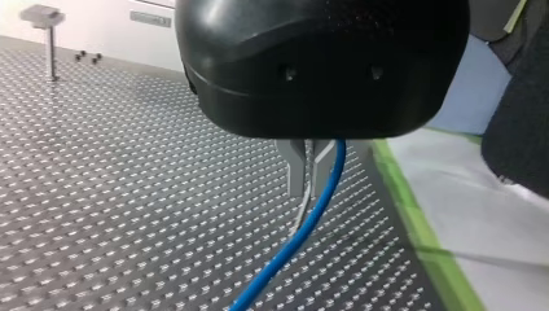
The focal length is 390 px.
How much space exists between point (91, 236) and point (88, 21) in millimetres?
996

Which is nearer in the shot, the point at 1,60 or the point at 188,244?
the point at 188,244

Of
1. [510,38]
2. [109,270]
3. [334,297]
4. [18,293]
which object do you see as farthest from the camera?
[510,38]

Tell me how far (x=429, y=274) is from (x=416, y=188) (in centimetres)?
20.4

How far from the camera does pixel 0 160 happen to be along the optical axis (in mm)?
439

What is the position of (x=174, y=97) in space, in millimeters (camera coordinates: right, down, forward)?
(-185, -123, 695)

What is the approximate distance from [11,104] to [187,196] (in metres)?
0.298

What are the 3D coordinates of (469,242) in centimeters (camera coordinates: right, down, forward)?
(25.7, 10.1, 53.2)

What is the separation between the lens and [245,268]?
1.278 ft

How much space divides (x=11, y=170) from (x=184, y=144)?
0.691ft

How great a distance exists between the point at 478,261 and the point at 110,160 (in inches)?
18.93

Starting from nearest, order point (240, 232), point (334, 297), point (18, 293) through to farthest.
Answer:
point (18, 293), point (334, 297), point (240, 232)

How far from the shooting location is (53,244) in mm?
359

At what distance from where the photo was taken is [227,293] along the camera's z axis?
360 mm

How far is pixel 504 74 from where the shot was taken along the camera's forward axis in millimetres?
1130

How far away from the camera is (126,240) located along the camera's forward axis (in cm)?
38.4

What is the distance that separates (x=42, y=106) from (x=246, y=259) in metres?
0.387

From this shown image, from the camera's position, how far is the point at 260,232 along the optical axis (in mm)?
441

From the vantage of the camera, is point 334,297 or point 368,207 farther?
point 368,207

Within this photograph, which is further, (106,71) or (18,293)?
(106,71)

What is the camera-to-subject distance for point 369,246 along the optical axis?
1.537 ft

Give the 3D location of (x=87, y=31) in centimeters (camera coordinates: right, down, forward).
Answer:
(-56.7, -40.3, 116.9)

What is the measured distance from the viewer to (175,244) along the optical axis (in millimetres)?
395
